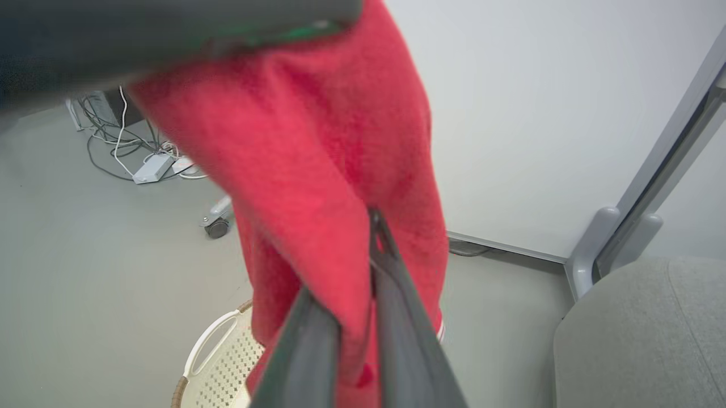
<question>Pick the farther one: point column 423, row 19 or point column 461, row 177.</question>
<answer>point column 461, row 177</answer>
<question>How far away does point column 451, row 52 sit from the point where this was shot (m)? No need to be exact. Digits only.</question>
<answer>0.49</answer>
<question>Estimate depth: point column 630, row 166. Answer in m. No need to be exact. Digits only.</question>
<answer>0.49</answer>
